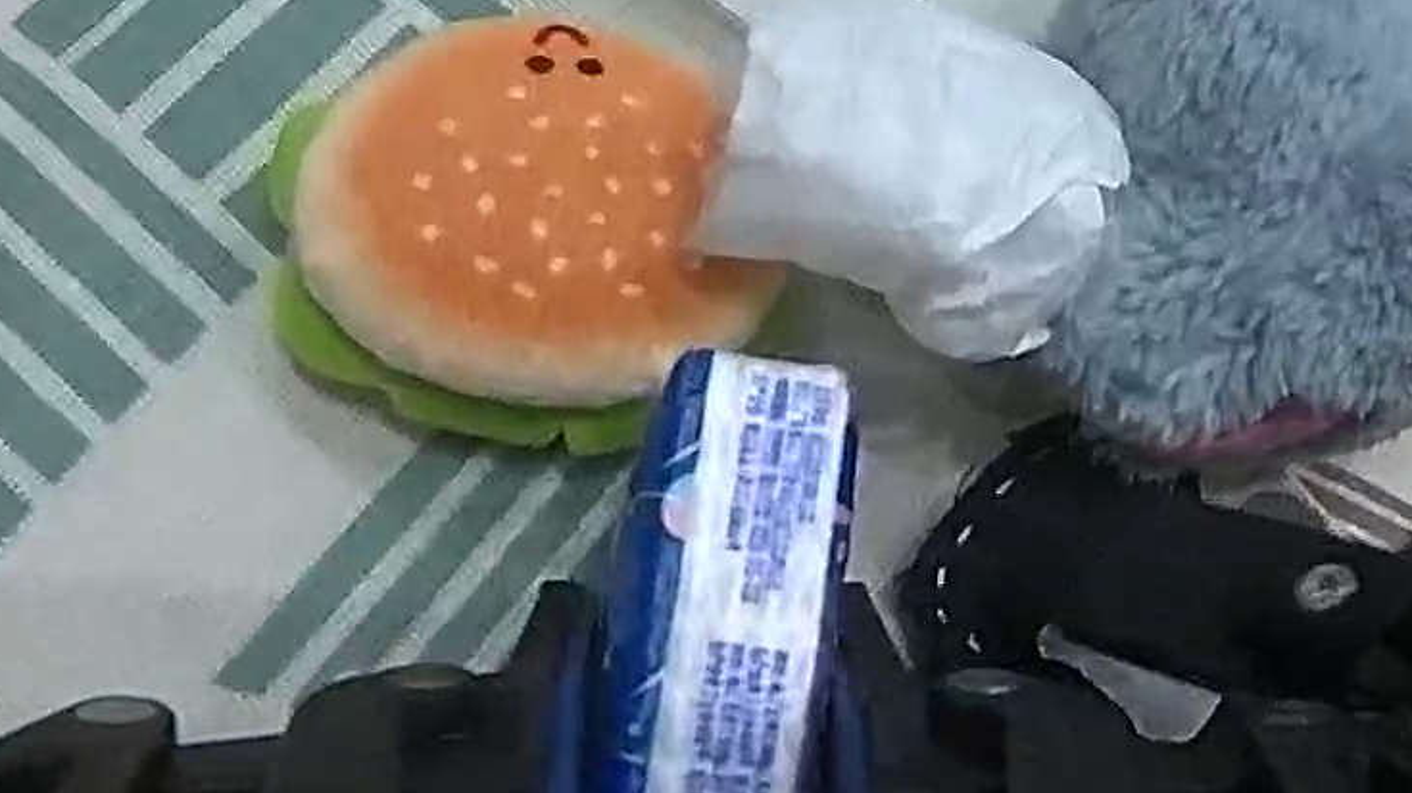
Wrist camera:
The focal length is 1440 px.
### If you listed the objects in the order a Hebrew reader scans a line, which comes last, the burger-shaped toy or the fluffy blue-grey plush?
the burger-shaped toy

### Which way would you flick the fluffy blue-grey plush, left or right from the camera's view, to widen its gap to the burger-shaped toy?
right

